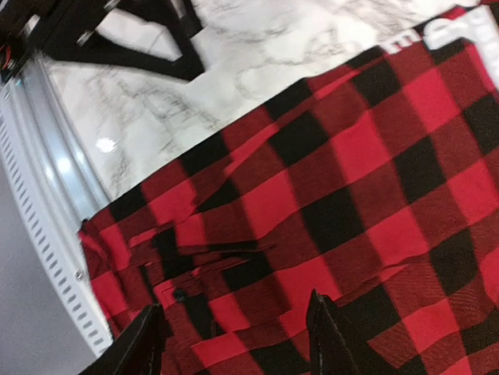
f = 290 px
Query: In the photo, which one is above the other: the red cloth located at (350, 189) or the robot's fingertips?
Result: The red cloth located at (350, 189)
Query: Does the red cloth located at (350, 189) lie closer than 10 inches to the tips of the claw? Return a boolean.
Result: True
